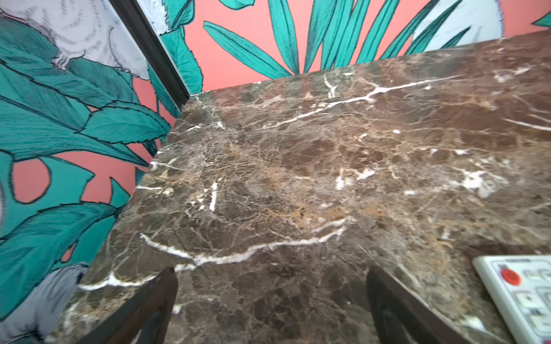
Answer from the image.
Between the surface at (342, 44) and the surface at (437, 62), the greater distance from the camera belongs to the surface at (342, 44).
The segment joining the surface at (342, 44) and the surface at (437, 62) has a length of 15.2 cm.
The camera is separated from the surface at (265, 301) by 16.0 cm.
